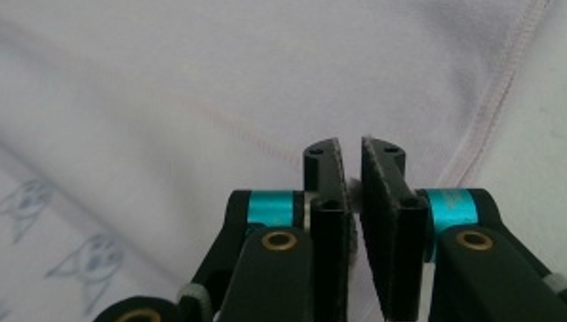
Measured from the camera, the farther of the surface at column 172, row 202 and the towel seen at column 286, row 37 is the towel seen at column 286, row 37.
The distance from the camera to the surface at column 210, row 227 comes out to 144 mm.
The depth of the surface at column 267, row 138 is 166 mm.
Relative to the camera, the surface at column 120, row 294 sits at a depth of 138 mm.
Along the camera's viewing axis, the surface at column 82, row 218 is 169 mm out.
Looking through the camera, the surface at column 54, row 138 is about 195 mm away.
Along the camera's viewing axis, the surface at column 252, row 27 is 211 mm out.
